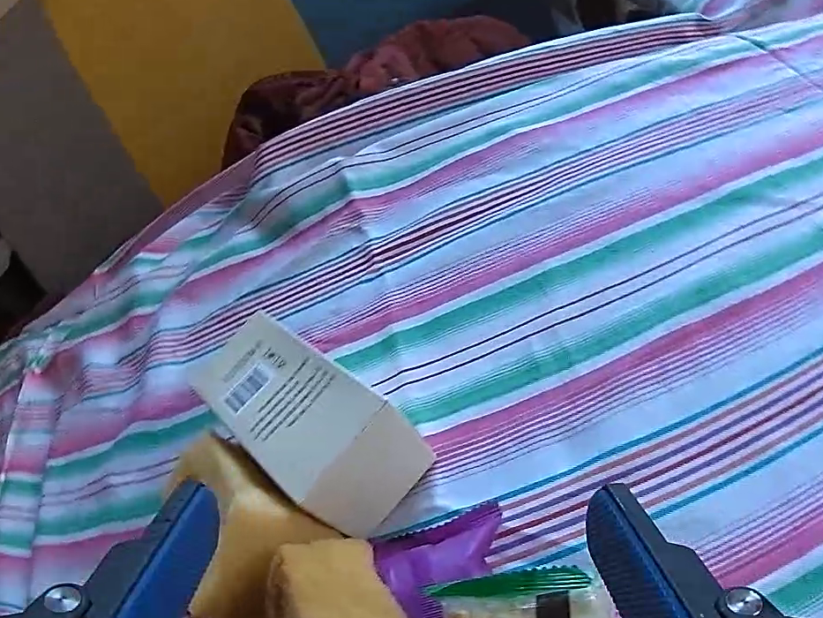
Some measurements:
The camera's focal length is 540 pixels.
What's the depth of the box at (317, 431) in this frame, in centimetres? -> Roughly 19.8 cm
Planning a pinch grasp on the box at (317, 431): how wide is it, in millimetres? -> Roughly 49 mm
